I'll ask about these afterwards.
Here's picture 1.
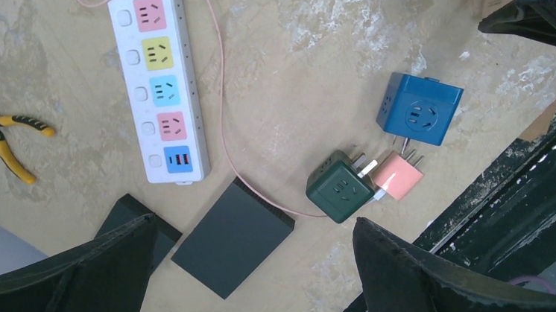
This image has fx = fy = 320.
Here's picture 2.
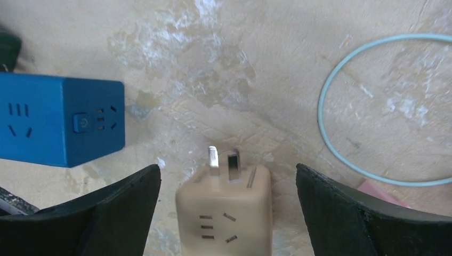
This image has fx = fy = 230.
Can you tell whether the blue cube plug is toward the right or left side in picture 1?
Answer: right
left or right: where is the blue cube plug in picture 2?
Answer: left
